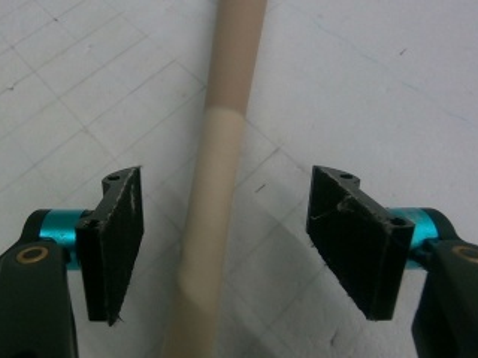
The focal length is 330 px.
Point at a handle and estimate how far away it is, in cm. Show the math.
Position in the image: (223, 112)
Opposite edges: (194, 175), (234, 181)
Span in pixels = √((234 − 194)² + (181 − 175)²) = 40 px
True span ≈ 1.4 cm
Depth = focal length × true span / span in pixels = 330 × 1.4 / 40 = 11.5 cm
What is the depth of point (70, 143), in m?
0.126
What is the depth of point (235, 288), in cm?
10.4
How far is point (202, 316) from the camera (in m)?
0.084
